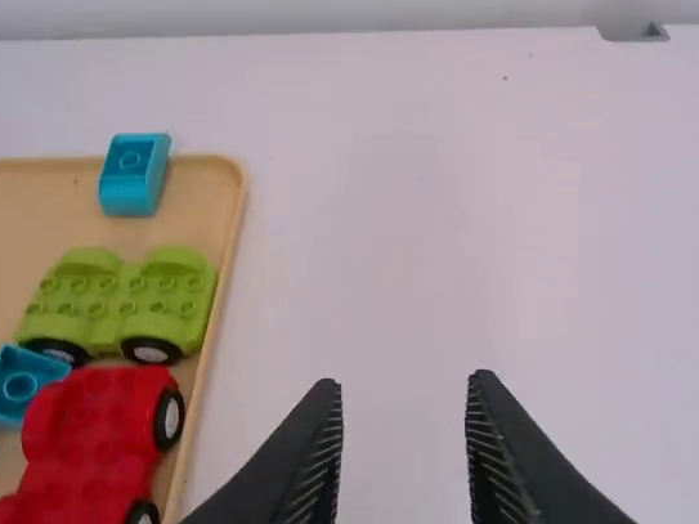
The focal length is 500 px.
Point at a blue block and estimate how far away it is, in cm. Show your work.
Pixel: (134, 173)
Edges: (135, 134), (135, 215)
Apparent span = 215 - 134 = 81 px
True span ≈ 5.7 cm
Depth = focal length * true span / apparent span = 500 * 5.7 / 81 = 35.2 cm
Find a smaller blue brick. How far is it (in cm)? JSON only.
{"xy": [19, 383], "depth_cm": 23.6}
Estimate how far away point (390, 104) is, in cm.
41.8
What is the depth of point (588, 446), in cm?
24.2
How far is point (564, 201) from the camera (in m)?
0.347
